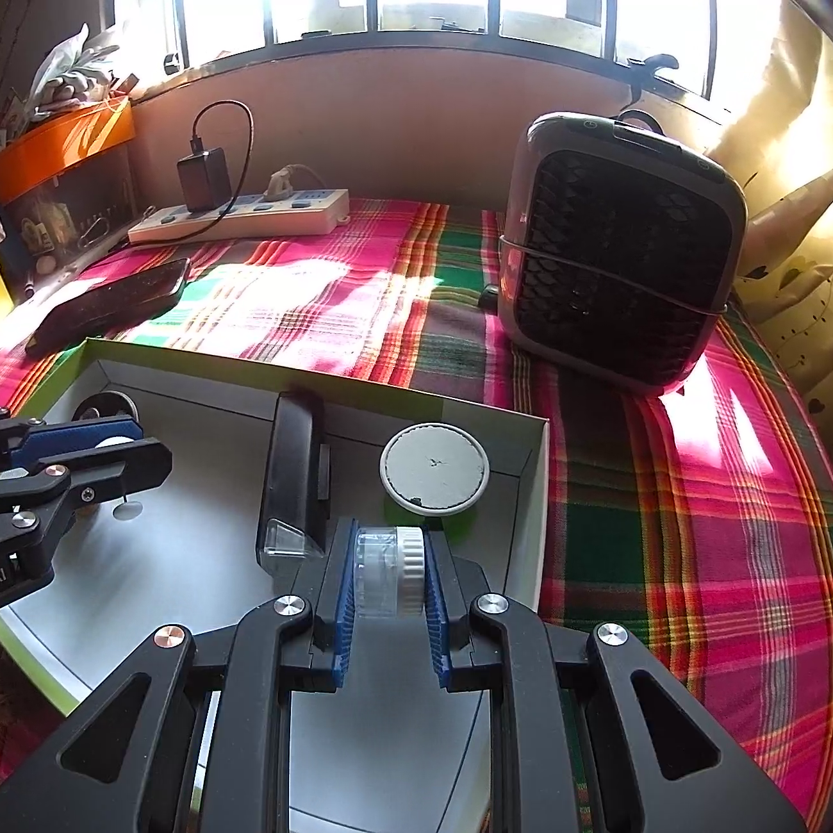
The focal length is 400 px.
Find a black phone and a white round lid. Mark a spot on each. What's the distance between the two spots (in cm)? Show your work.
Black phone: at (113, 305), depth ≈ 24.8 cm
White round lid: at (434, 476), depth ≈ 11.8 cm
Difference across the image ≈ 25.7 cm
Depth difference = 24.8 - 11.8 = 13.0 cm
Total distance = √(difference across the image² + depth difference²) = √(25.7² + 13.0²) = 28.8 cm
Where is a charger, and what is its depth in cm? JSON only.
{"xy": [204, 181], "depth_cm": 31.5}
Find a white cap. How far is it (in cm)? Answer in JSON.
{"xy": [410, 570], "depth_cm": 10.2}
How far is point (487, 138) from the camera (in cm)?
34.9
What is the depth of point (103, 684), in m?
0.05
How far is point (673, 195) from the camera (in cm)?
10.7
